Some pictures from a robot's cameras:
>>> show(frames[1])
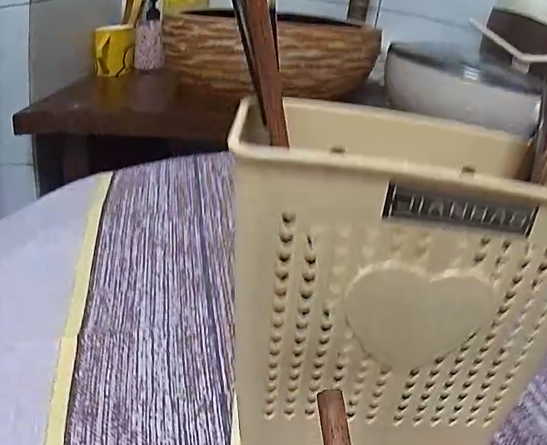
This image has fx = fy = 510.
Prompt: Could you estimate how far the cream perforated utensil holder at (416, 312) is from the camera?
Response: Measured from the camera, the cream perforated utensil holder at (416, 312) is 175 millimeters away.

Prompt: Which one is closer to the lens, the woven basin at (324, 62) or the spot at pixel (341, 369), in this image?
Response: Between the woven basin at (324, 62) and the spot at pixel (341, 369), the one that comes first in depth is the spot at pixel (341, 369).

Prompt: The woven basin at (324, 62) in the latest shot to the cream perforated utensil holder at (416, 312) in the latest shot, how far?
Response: Taking depth into account, the woven basin at (324, 62) in the latest shot and the cream perforated utensil holder at (416, 312) in the latest shot are 650 millimeters apart.

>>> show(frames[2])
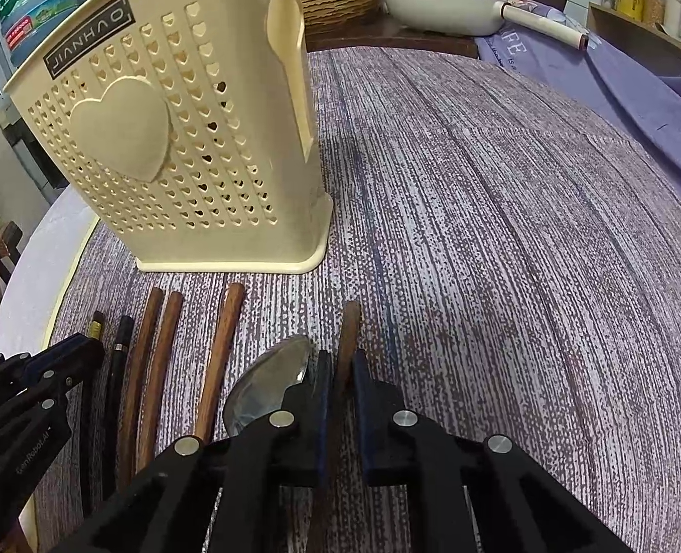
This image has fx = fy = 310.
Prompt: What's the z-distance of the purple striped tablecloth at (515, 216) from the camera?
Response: The purple striped tablecloth at (515, 216) lies at roughly 166 millimeters from the camera.

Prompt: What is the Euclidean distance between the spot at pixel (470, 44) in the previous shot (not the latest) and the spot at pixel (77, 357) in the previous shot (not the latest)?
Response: The estimated distance from the spot at pixel (77, 357) in the previous shot (not the latest) to the spot at pixel (470, 44) in the previous shot (not the latest) is 1096 millimeters.

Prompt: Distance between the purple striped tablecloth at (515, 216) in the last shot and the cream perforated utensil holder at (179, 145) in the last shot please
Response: The distance from the purple striped tablecloth at (515, 216) in the last shot to the cream perforated utensil holder at (179, 145) in the last shot is 182 millimeters.

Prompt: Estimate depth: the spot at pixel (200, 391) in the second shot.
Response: Measured from the camera, the spot at pixel (200, 391) in the second shot is 129 millimeters away.

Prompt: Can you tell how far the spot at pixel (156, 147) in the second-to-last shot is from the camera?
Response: Seen from the camera, the spot at pixel (156, 147) in the second-to-last shot lies at a depth of 885 millimeters.

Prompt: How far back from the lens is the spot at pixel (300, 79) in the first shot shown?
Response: Relative to the camera, the spot at pixel (300, 79) in the first shot shown sits at a depth of 767 millimeters.

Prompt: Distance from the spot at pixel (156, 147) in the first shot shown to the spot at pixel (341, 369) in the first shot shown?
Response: Straight-line distance, the spot at pixel (341, 369) in the first shot shown to the spot at pixel (156, 147) in the first shot shown: 756 millimeters.

